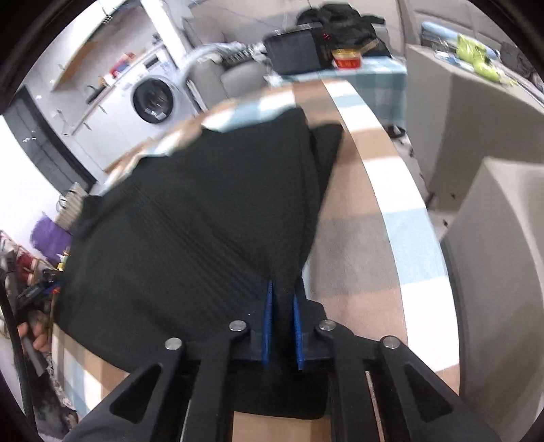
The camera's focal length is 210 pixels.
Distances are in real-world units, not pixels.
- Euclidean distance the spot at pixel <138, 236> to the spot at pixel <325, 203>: 23 cm.
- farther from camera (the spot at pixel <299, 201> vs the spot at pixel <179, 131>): The spot at pixel <179, 131>.
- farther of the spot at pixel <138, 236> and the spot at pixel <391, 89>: The spot at pixel <391, 89>.
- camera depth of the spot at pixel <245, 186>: 20 cm.
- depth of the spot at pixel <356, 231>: 16 cm.
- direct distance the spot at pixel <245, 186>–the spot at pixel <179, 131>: 36 cm.
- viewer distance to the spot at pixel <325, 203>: 18 cm.
